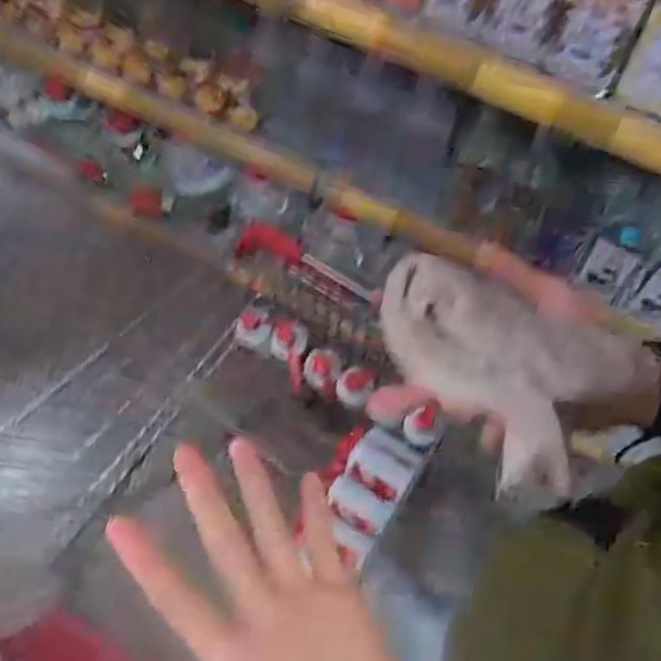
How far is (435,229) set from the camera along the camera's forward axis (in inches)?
43.02

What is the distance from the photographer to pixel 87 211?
1745 mm

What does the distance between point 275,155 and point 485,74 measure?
486 mm

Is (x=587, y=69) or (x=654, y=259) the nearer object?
(x=587, y=69)

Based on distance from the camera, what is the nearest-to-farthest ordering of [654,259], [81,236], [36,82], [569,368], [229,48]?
[569,368]
[654,259]
[229,48]
[36,82]
[81,236]

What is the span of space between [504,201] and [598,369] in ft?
2.010

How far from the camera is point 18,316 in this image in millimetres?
1843

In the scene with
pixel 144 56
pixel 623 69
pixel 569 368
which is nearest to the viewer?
pixel 569 368

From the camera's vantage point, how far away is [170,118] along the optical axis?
117.6 centimetres

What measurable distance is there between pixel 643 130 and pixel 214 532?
590mm

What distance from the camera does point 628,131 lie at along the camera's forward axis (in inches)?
27.35

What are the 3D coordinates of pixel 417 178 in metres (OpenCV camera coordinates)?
(0.126, -0.215, 1.020)

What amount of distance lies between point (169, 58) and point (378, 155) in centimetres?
35.9

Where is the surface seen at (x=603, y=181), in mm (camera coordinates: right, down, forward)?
(333, -178, 857)

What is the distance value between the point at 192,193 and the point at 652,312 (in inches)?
37.90

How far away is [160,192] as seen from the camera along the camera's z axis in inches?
60.88

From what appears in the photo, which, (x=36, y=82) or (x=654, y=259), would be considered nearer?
(x=654, y=259)

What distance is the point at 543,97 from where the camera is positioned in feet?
2.336

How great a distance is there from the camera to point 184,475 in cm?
30.8

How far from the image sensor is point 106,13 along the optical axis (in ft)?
3.552

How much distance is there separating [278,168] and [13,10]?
1.764 feet

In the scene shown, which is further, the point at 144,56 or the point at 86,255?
the point at 86,255

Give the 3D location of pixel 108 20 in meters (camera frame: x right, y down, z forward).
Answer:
(-0.327, -0.455, 1.095)
